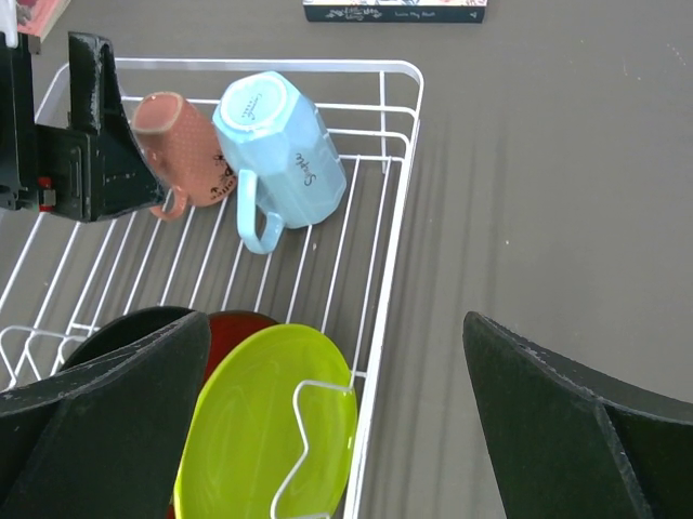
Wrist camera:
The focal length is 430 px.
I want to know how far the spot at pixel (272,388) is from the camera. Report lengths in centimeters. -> about 25.6 centimeters
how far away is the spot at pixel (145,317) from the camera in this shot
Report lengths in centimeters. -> about 27.6 centimeters
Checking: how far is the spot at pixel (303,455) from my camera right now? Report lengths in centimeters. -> about 26.6 centimeters
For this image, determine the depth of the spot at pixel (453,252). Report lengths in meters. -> about 0.365 meters
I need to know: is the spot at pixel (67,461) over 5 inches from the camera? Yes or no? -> no
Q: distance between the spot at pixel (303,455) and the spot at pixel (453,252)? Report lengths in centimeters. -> about 20.3 centimeters
